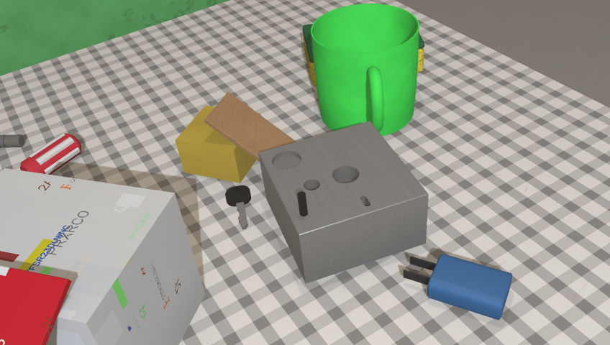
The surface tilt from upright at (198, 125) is 90°.
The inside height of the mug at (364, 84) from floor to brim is 78 millimeters.
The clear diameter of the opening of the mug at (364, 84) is 87 millimeters.
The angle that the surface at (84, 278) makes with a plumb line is 90°.
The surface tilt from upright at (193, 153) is 0°.
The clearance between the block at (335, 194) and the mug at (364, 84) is 12 millimeters.
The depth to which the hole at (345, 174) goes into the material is 11 millimeters.
